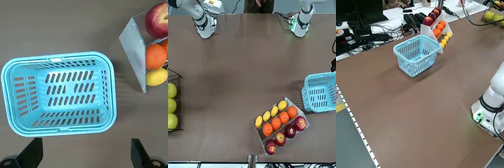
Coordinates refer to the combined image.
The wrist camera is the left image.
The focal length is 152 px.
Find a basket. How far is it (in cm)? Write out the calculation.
Location: (57, 130)
Opposite edges: (4, 99), (115, 90)
Span in the image = sqrt((115 - 4)^2 + (99 - 90)^2) = 111 px
Physical span ≈ 32.3 cm
Distance from the camera = focal length * physical span / span in the image = 152 * 32.3 / 111 = 44.2 cm
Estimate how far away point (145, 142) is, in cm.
63.3
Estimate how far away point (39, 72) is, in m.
0.592
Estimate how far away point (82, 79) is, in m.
0.602
